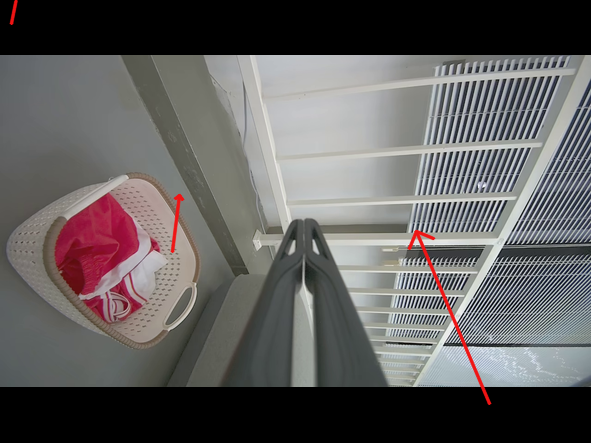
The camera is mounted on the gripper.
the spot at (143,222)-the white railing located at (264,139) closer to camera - The spot at (143,222).
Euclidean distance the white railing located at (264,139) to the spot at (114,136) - 39 cm.
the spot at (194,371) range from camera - 54 cm.
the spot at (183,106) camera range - 60 cm.
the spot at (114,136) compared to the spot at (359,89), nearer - The spot at (114,136).
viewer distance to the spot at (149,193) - 43 cm.
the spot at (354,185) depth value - 108 cm.
